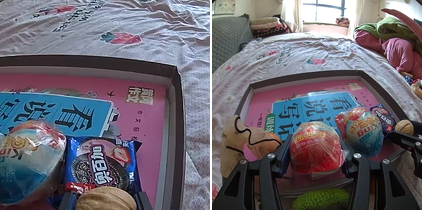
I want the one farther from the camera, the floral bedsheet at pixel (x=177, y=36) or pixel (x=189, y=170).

The farther one is the floral bedsheet at pixel (x=177, y=36).

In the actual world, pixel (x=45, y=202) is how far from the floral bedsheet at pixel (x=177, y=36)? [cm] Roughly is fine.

Best guess: 40 cm.

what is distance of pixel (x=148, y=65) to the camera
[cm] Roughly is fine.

26 cm from the camera.

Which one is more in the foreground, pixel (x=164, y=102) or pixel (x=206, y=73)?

That would be pixel (x=164, y=102).

